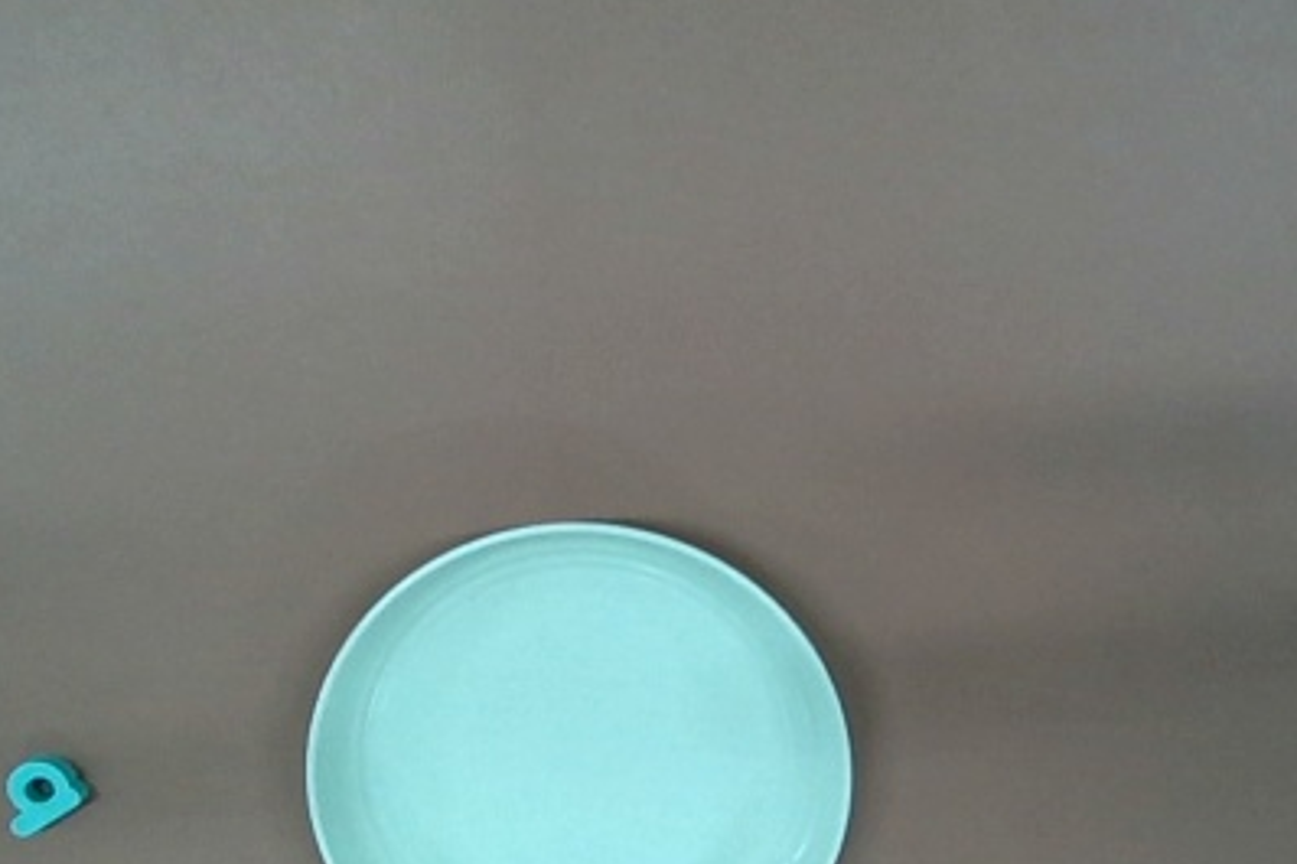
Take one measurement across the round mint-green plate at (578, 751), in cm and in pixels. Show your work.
True size: about 19.7 cm
Edge pixels: (307, 774), (848, 774)
Size in the image = 848 - 307 = 541 px
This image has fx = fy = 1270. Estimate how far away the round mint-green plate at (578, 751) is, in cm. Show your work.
Depth = focal length * true size / size in the image = 1270 * 19.7 / 541 = 46.2 cm
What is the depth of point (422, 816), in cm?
48.3
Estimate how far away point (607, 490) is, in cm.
45.8
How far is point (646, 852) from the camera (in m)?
0.49
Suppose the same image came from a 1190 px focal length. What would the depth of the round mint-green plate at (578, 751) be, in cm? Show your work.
Depth = focal length * true size / size in the image = 1190 * 19.7 / 541 = 43.3 cm
